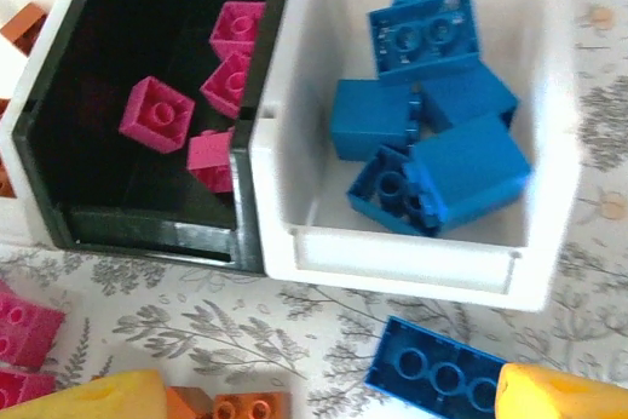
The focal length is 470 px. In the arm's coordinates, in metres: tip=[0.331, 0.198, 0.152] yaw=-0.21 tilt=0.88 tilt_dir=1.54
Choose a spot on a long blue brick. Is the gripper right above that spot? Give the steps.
Long blue brick: pixel (437, 379)
Where the gripper would land: (392, 409)
Offset right in the picture ≈ 0.021 m
Offset up in the picture ≈ 0.011 m
Picture right, in the arm's axes = (cos(yaw), sin(yaw)) = (cos(-0.21), sin(-0.21)) = (0.978, -0.208)
Picture up, in the arm's axes = (-sin(yaw), cos(yaw)) = (0.208, 0.978)
Move = offset right × picture right + offset up × picture up = 0.021 × (0.978, -0.208) + 0.011 × (0.208, 0.978) = (0.023, 0.006) m
Target = tip + move = (0.331, 0.198) + (0.023, 0.006) = (0.354, 0.204) m
Length of the move = √(0.023² + 0.006²) = 0.024 m
Lined up (within 0.02 m)? 0.024 ≥ 0.02, so no
